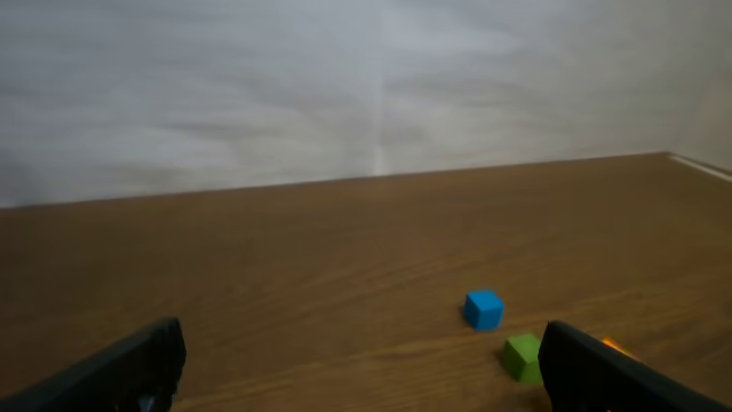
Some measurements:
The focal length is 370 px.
What's the fingertip-to-target distance if the target is the blue cube at pixel x=484, y=304? Measure in metres. Just the number. -> 0.293
Is the green cube at pixel x=519, y=356 on the gripper's right or left side? -> right
Forward distance along the approach axis, fingertips to the green cube at pixel x=519, y=356? Measure in metres. Just the number. -> 0.157
Self-check: in my camera frame, up or down to aim at the green cube at pixel x=519, y=356? -> down
